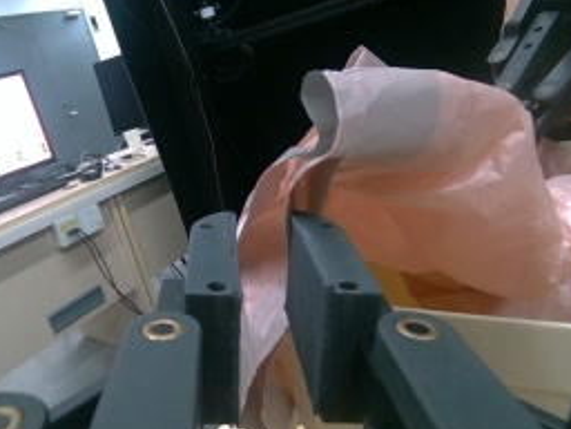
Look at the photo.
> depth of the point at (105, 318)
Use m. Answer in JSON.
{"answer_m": 1.923}
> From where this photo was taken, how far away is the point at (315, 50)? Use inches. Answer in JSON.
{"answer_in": 54.3}
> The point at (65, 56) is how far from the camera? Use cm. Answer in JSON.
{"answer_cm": 498.2}
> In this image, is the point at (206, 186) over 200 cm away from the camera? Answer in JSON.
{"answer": false}
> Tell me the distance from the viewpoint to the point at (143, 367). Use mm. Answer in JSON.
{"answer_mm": 60}
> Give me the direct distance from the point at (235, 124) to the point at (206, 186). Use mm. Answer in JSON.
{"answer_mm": 222}
